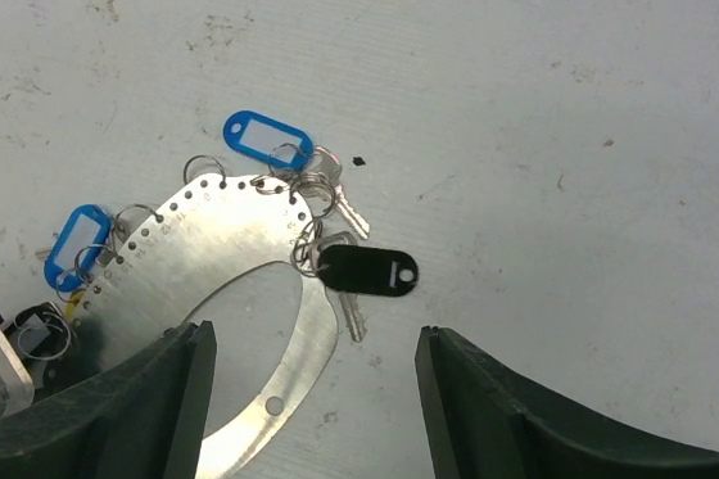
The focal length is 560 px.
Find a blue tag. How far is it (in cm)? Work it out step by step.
Position in the image: (254, 134)
Edge pixels: (224, 124), (308, 156)
Span in pixels = sqrt((308 - 224)^2 + (156 - 124)^2) = 90 px
Actual span ≈ 4.8 cm
Distance = focal length * actual span / span in pixels = 560 * 4.8 / 90 = 29.9 cm
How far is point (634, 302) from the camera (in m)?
0.253
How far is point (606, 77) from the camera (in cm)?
26.6
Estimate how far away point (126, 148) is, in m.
0.295
